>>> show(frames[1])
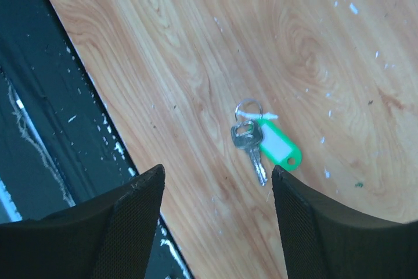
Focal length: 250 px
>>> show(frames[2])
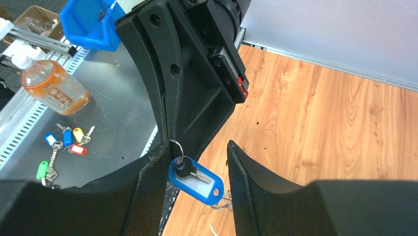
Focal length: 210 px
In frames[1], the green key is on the right.
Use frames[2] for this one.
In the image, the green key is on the left.
